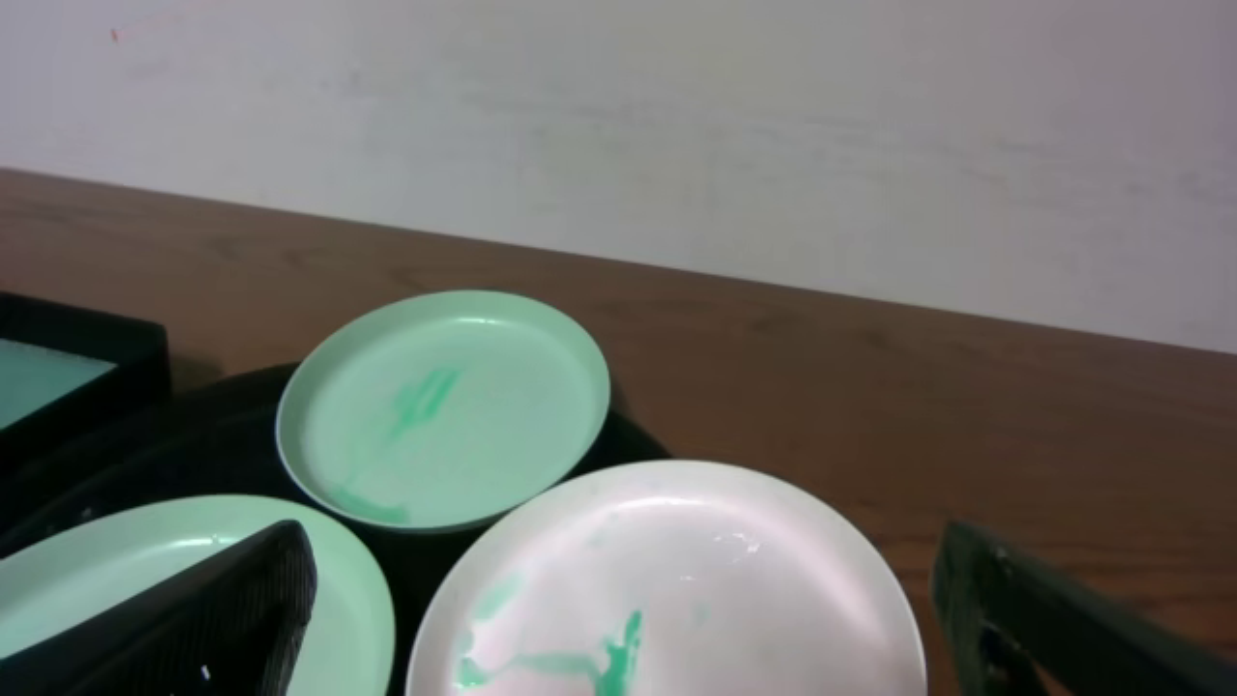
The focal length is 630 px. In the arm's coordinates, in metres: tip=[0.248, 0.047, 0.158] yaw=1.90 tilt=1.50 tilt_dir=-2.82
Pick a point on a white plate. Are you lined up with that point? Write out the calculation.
White plate: pixel (677, 579)
Going straight down, the gripper lands: below the image
Error right in the image ~ 0.033 m
Error up in the image ~ 0.127 m
Image right, in the arm's axes = (cos(yaw), sin(yaw)) = (cos(1.90), sin(1.90)) = (-0.323, 0.946)
Image up, in the arm's axes = (-sin(yaw), cos(yaw)) = (-0.946, -0.323)
Move = error right * image right + error up * image up = 0.033 * (-0.323, 0.946) + 0.127 * (-0.946, -0.323) = (-0.131, -0.010) m
Target = tip + move = (0.248, 0.047) + (-0.131, -0.010) = (0.117, 0.037) m
Length of the move = sqrt((-0.131)**2 + (-0.010)**2) = 0.131 m
Lined up (within 0.02 m)? 0.131 >= 0.02, so no
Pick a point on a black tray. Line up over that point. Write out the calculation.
Black tray: pixel (190, 447)
Going straight down, the gripper lands: below the image
Error right in the image ~ -0.232 m
Error up in the image ~ 0.208 m
Image right, in the arm's axes = (cos(yaw), sin(yaw)) = (cos(1.90), sin(1.90)) = (-0.323, 0.946)
Image up, in the arm's axes = (-sin(yaw), cos(yaw)) = (-0.946, -0.323)
Move = error right * image right + error up * image up = -0.232 * (-0.323, 0.946) + 0.208 * (-0.946, -0.323) = (-0.122, -0.287) m
Target = tip + move = (0.248, 0.047) + (-0.122, -0.287) = (0.126, -0.240) m
Length of the move = sqrt((-0.122)**2 + (-0.287)**2) = 0.312 m
Lined up before the move (within 0.02 m)? 0.312 >= 0.02, so no
